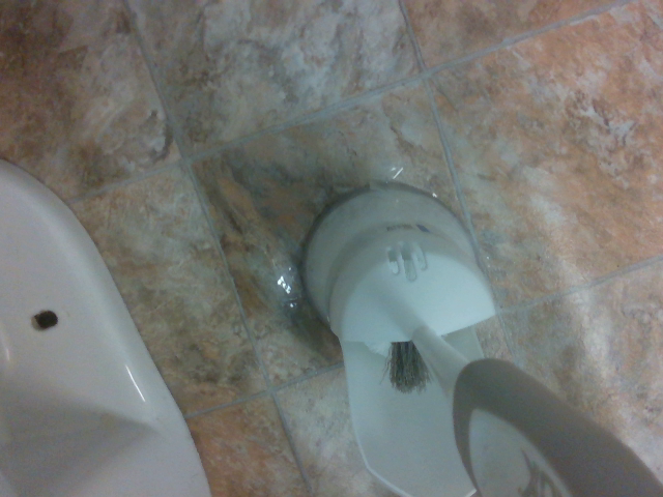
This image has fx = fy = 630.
Not the pixel distance, the real one: how far is the spot at (x=6, y=108) from the small white brush holder located at (x=399, y=274) (cm)?
=> 33.8 cm
For this image, determine the depth of the spot at (x=203, y=40). In cm, please.
=> 47.0 cm
Does the spot at (x=334, y=414) lie beyond 120 cm of the camera?
=> nope
Range to the small white brush holder located at (x=399, y=274) (cm)?
=> 33.2 cm
What's the distance from my viewpoint to the spot at (x=6, y=108) (cm)?
=> 47.8 cm
Depth estimate for the spot at (x=87, y=32), please. In cm, please.
=> 46.8 cm
